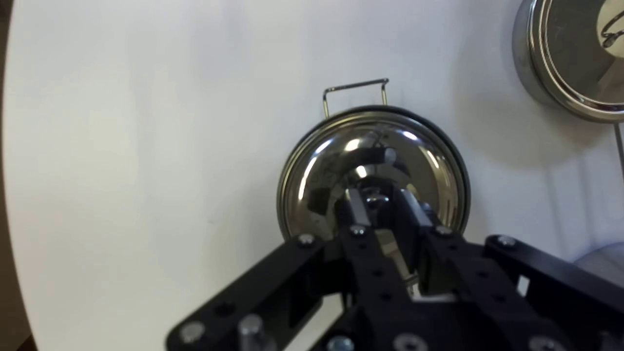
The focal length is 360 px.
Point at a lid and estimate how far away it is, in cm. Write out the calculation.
Location: (378, 142)
Opposite edges: (281, 176), (464, 166)
Span in pixels = √((464 − 281)² + (176 − 166)²) = 183 px
Physical span ≈ 9.3 cm
Depth = focal length × physical span ÷ span in pixels = 360 × 9.3 ÷ 183 = 18.3 cm
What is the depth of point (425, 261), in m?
0.13
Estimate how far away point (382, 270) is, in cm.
10.0
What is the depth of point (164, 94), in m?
0.21
